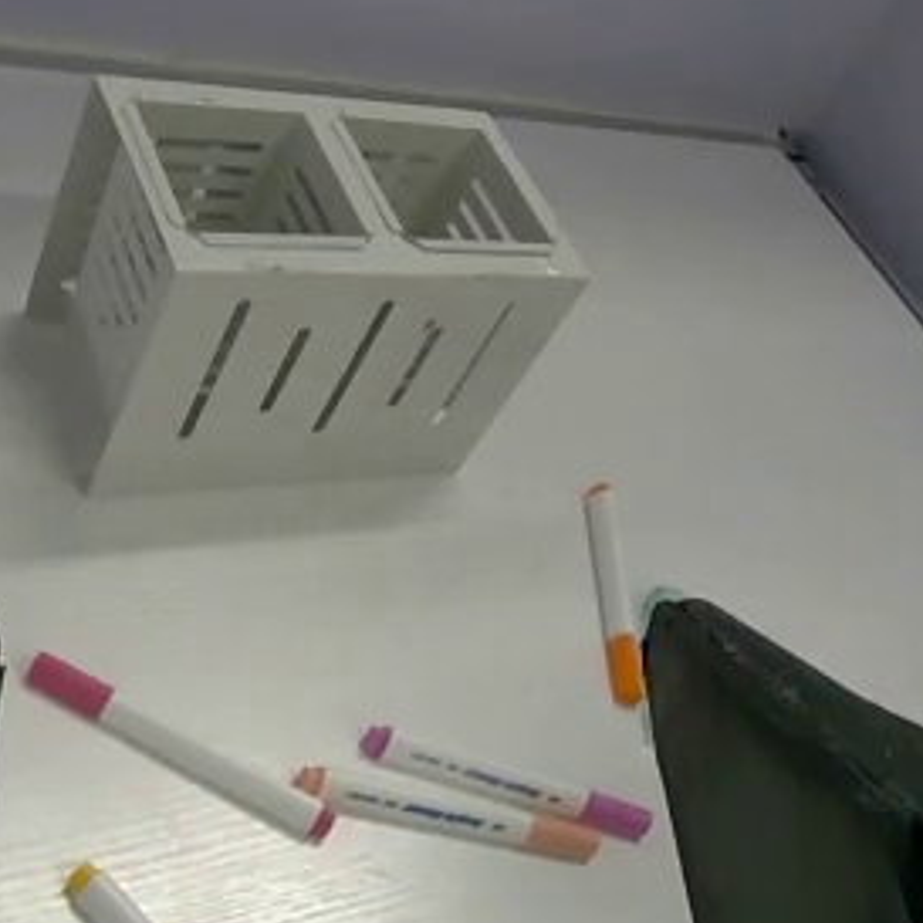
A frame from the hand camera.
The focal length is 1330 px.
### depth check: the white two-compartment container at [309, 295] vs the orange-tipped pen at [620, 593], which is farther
orange-tipped pen

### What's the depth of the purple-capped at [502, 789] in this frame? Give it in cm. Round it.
51

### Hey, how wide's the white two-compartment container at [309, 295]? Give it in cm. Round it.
16

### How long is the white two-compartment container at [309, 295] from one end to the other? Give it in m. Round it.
0.24

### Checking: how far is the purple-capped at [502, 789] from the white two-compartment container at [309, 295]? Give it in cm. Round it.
20

